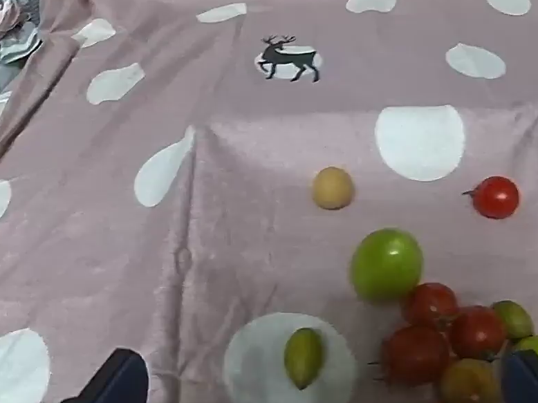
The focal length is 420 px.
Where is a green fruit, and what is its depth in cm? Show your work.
Pixel: (388, 263)
Edge pixels: (350, 264), (422, 264)
Span in the image = 422 − 350 = 72 px
Physical span ≈ 3.7 cm
Depth = focal length × physical span ÷ span in the image = 420 × 3.7 ÷ 72 = 21.6 cm
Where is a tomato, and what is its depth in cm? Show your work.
Pixel: (430, 306)
Edge pixels: (402, 305), (457, 305)
Span in the image = 457 − 402 = 55 px
Physical span ≈ 2.9 cm
Depth = focal length × physical span ÷ span in the image = 420 × 2.9 ÷ 55 = 22.1 cm
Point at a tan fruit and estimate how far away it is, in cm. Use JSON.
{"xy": [468, 384], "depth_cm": 18.1}
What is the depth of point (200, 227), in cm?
24.1
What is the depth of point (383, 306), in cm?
23.5
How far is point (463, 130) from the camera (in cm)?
30.4
